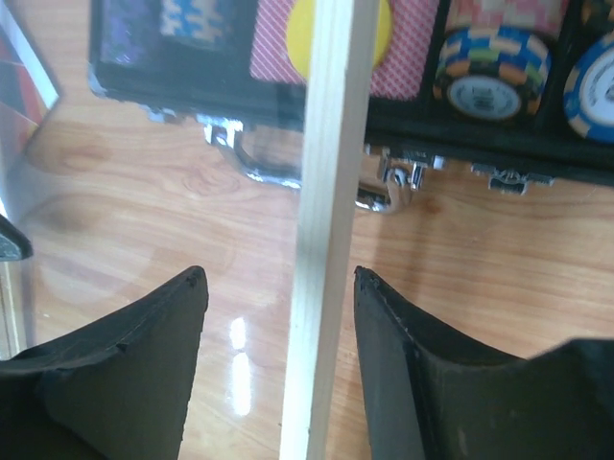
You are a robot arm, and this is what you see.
The point at [501, 39] closer than 70 mm to the lens?
A) Yes
B) No
B) No
Please determine how far apart the point at [165, 75] and the point at [549, 341] are.
A) 231 mm
B) 112 mm
A) 231 mm
Can you tell how far the point at [165, 75] is from the camera?
A) 591 mm
B) 357 mm
C) 215 mm
D) 130 mm
C) 215 mm
Depth check: is the point at [133, 381] in front of the point at [347, 190] from the camera's point of view?
A) No
B) Yes
B) Yes
I'd like the distance from the camera to the point at [353, 113].
A) 418 mm
B) 692 mm
C) 153 mm
D) 253 mm
C) 153 mm
How far back from the lens is the point at [549, 341]?
A) 648 mm
B) 105 mm
C) 353 mm
D) 192 mm
D) 192 mm
